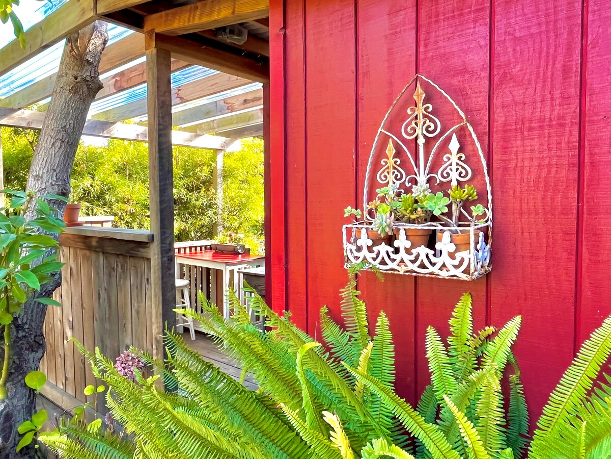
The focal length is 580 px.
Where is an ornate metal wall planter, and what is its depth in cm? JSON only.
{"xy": [423, 192], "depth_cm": 207.6}
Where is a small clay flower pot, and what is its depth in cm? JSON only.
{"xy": [460, 241], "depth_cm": 195.7}
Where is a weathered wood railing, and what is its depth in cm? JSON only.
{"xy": [98, 306], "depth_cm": 377.5}
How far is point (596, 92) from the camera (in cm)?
194.0
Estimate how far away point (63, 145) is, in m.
3.36
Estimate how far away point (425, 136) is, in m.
2.16
